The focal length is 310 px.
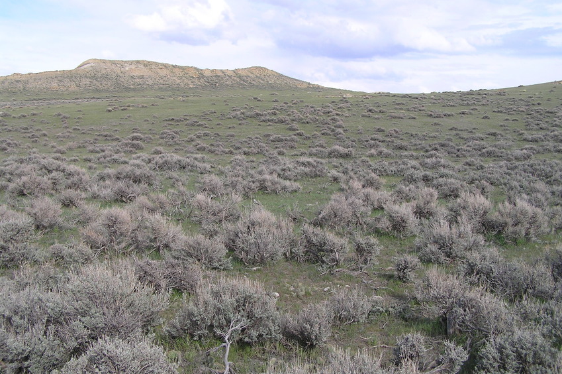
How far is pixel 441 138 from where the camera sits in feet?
99.8

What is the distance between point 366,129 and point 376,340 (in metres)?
32.4

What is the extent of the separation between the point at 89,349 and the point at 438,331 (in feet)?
14.7

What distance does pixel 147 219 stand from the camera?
26.9 feet

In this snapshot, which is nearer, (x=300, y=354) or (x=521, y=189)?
(x=300, y=354)

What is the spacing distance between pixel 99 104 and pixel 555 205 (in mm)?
55181

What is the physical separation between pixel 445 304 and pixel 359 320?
4.16 ft

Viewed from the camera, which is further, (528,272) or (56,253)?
(56,253)

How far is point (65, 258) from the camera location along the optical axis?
6.34 m

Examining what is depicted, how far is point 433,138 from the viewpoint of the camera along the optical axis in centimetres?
3053

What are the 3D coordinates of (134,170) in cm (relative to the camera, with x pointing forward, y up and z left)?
(1577, 82, 737)

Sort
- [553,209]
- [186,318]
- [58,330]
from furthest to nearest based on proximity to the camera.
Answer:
[553,209] > [186,318] > [58,330]

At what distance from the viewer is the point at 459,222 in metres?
8.81

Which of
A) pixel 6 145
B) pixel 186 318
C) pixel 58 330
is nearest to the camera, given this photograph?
pixel 58 330

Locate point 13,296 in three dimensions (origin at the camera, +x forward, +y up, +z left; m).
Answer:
(3.82, -1.33, 3.26)

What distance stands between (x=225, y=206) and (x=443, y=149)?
23115mm

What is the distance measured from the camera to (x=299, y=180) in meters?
18.0

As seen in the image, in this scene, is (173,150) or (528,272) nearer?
(528,272)

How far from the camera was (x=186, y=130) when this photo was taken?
3562 cm

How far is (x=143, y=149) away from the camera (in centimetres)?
2856

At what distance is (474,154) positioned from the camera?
24.9 m

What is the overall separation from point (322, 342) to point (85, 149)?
30.5 m

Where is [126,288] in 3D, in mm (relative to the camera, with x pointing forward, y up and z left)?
(4168, -1353, 2063)
